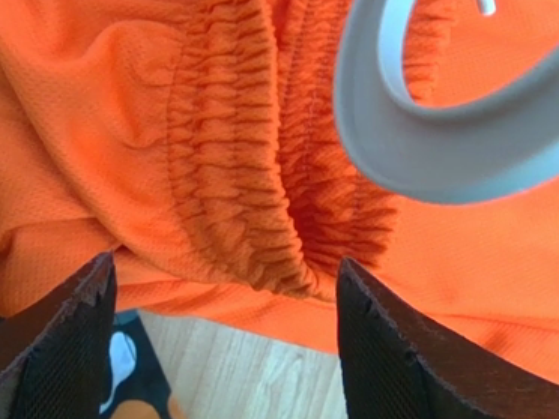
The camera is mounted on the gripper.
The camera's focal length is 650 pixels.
- camera proximity the surface at (254, 248) vs the surface at (534, 386): surface at (534, 386)
- distance camera to the surface at (143, 99) (m): 0.19
- the shorts seen at (152, 23) camera distance (m): 0.19
